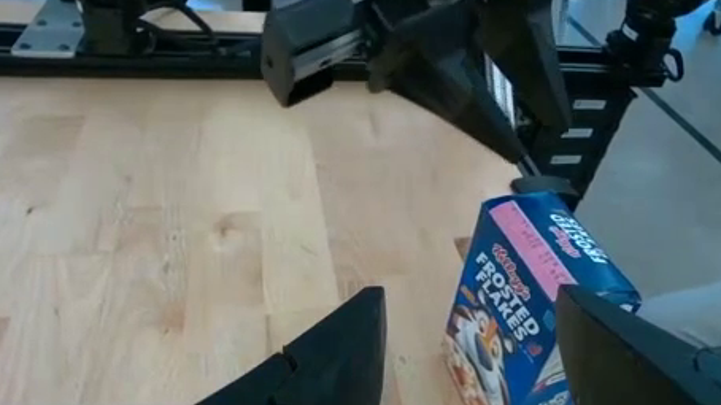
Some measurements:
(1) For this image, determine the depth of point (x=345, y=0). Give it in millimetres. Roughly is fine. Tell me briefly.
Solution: Roughly 199 millimetres.
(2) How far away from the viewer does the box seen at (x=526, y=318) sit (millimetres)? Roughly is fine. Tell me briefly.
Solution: About 210 millimetres from the camera.
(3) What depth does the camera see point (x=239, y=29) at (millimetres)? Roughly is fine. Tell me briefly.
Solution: 632 millimetres, roughly.
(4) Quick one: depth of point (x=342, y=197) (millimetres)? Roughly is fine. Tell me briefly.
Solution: Depth: 417 millimetres.
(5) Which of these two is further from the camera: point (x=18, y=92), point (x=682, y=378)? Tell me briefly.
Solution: I think point (x=18, y=92).
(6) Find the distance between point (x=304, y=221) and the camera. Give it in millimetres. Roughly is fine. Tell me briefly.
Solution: Close to 393 millimetres.
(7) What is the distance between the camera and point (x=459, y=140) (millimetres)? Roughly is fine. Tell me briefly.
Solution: The camera is 497 millimetres from point (x=459, y=140).
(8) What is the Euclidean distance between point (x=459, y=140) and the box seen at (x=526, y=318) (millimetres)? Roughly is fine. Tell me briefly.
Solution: 308 millimetres or so.
